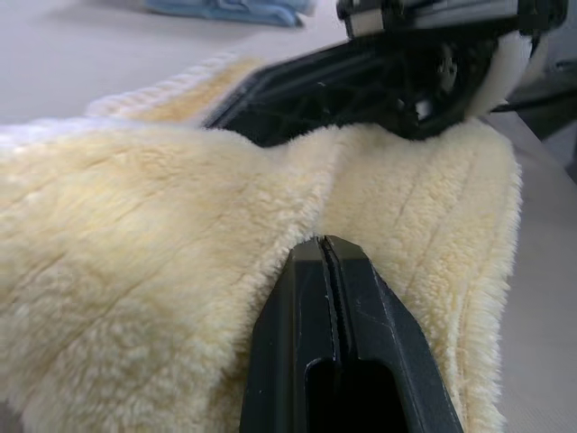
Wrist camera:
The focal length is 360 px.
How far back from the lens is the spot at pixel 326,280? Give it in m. Roughly 0.071 m
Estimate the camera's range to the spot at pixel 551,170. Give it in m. Roughly 0.165 m
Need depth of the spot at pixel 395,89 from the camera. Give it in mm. Roughly 119 mm
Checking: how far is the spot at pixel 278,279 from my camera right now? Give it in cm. Roughly 7.6 cm
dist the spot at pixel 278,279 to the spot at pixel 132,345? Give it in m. Roughly 0.030 m
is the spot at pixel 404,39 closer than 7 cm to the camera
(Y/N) N
